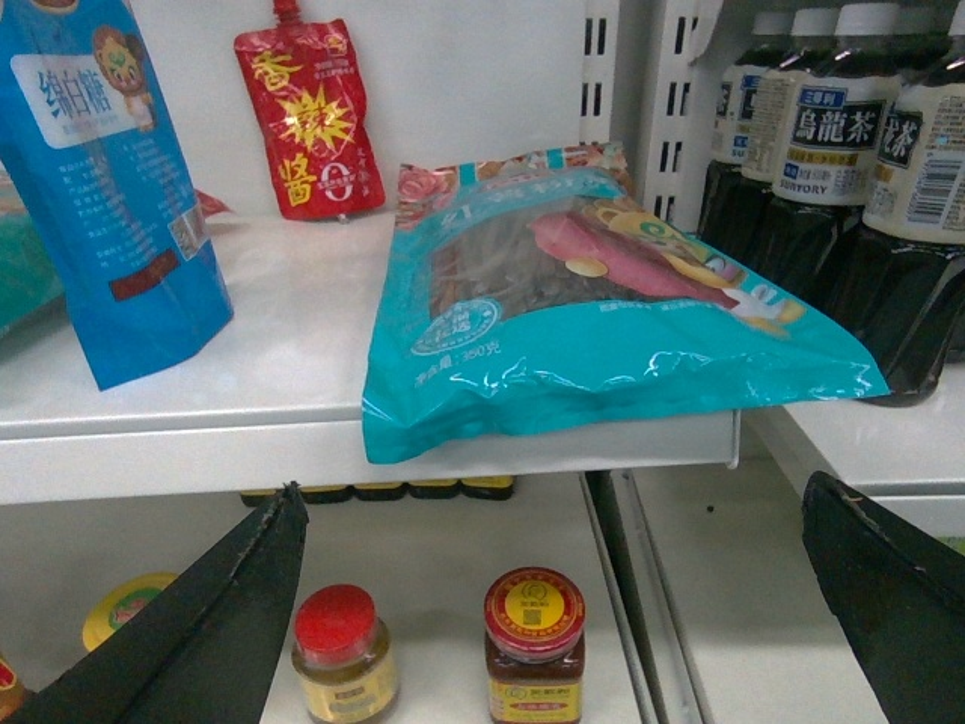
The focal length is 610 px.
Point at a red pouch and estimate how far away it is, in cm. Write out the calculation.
Location: (309, 121)
Edge pixels: (259, 123), (365, 93)
Size in the image = sqrt((365 - 259)^2 + (123 - 93)^2) = 110 px
Real size ≈ 9.2 cm
Distance = focal length * real size / size in the image = 610 * 9.2 / 110 = 51.0 cm
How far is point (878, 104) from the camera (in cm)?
34.6
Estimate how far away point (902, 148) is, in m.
0.310
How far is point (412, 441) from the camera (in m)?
0.232
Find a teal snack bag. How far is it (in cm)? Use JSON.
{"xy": [603, 302], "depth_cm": 25.8}
